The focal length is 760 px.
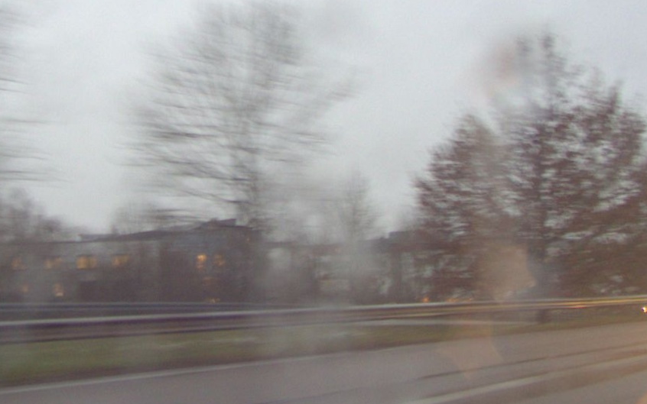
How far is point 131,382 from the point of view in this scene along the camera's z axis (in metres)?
9.29

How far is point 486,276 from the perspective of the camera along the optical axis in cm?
3593

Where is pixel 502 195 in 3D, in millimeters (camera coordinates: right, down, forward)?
(7291, -198, 34460)

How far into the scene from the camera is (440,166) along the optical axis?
39954 millimetres

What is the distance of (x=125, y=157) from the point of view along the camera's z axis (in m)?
16.4

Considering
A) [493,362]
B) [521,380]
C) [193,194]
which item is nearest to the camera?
[521,380]

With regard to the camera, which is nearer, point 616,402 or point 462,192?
point 616,402

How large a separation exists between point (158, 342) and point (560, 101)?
83.8 ft

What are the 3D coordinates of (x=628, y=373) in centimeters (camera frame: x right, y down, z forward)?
(418, 236, 1162)

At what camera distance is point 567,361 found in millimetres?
13049

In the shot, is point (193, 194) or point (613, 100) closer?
point (193, 194)

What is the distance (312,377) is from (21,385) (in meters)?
3.86

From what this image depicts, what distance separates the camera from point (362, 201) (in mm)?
52453

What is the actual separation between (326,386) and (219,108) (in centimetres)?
856

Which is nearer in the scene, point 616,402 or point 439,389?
point 616,402

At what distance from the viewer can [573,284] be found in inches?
1401

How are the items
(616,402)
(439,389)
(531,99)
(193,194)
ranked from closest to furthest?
(616,402) < (439,389) < (193,194) < (531,99)

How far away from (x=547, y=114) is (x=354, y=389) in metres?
30.9

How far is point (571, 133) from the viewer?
130 feet

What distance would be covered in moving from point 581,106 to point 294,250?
20491 mm

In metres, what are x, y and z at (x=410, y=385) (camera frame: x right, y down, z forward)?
(1.07, 2.26, 9.96)

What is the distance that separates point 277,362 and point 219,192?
670cm

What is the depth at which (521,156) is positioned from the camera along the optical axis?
3764 centimetres
